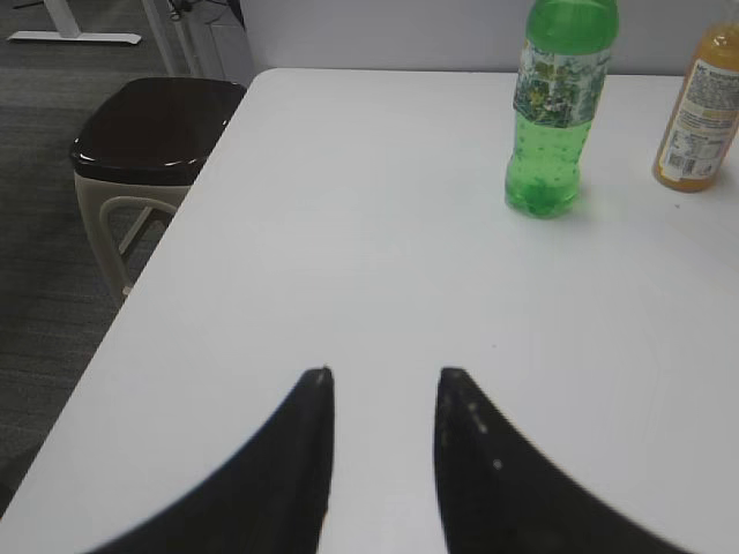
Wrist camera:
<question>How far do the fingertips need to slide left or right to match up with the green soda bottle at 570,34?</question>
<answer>right: 124mm</answer>
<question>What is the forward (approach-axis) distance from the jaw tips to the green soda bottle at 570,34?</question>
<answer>296mm</answer>
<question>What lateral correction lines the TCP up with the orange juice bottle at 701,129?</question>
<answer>right: 252mm</answer>
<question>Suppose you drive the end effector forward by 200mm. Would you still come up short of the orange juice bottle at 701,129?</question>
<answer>yes</answer>
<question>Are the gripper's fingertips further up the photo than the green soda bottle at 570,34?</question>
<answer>no</answer>
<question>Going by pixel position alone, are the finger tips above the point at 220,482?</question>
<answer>yes</answer>
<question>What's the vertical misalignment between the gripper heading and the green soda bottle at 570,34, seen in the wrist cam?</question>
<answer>up: 80mm</answer>
